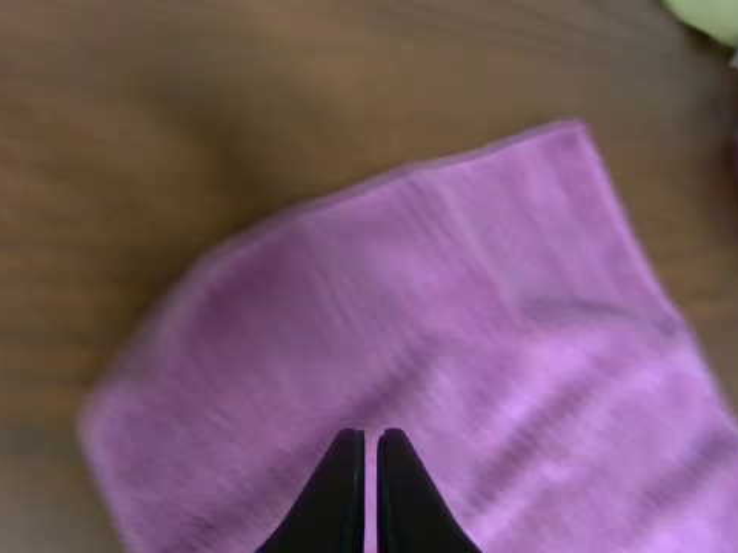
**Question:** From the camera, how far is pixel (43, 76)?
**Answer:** 0.195 meters

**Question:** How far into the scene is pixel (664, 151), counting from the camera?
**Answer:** 0.364 meters

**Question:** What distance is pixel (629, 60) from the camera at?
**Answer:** 0.379 meters

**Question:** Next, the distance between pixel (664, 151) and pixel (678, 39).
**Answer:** 0.133 meters

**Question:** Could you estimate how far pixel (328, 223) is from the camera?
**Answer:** 0.229 meters

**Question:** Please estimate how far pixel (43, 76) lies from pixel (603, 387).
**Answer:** 0.301 meters

